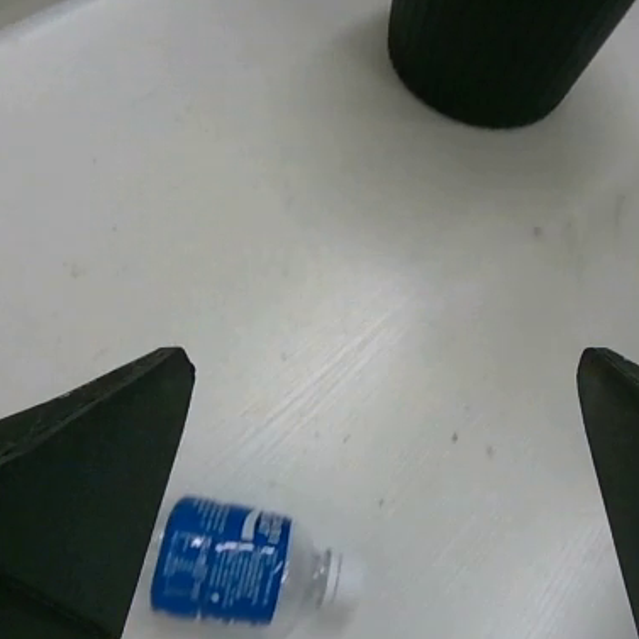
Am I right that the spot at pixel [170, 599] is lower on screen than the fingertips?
yes
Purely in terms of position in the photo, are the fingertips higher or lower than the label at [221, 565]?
higher
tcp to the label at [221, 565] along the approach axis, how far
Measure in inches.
about 1 in
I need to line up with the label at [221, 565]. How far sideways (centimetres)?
left by 10 cm
